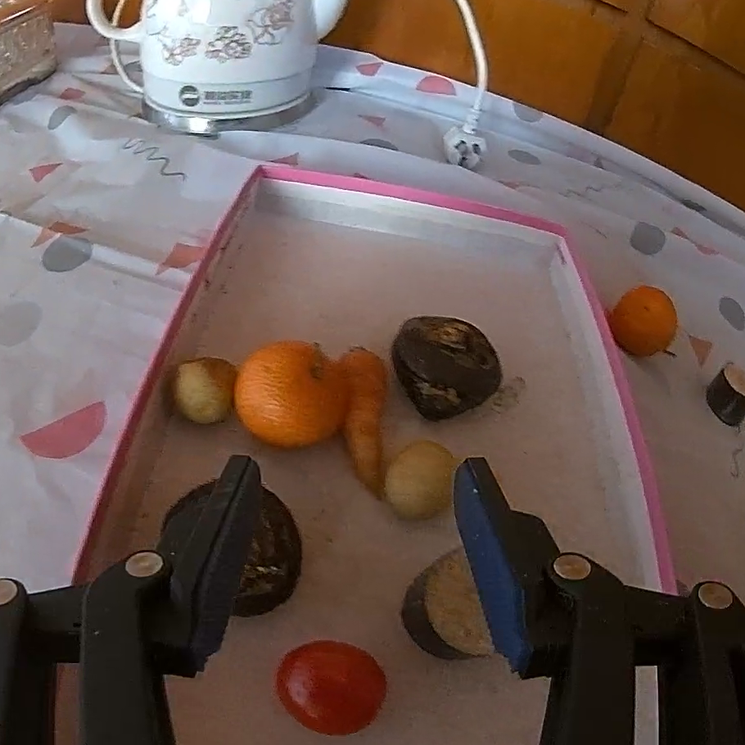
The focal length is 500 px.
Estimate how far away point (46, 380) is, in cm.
18.9
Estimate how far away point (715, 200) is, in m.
0.43
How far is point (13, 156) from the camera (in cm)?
31.3
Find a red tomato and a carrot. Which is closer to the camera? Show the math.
Red tomato: at (329, 682), depth ≈ 11.1 cm
Carrot: at (361, 368), depth ≈ 19.2 cm
Comparison: 11.1 < 19.2
Closer: red tomato
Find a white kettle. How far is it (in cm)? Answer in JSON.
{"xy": [229, 28], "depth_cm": 30.2}
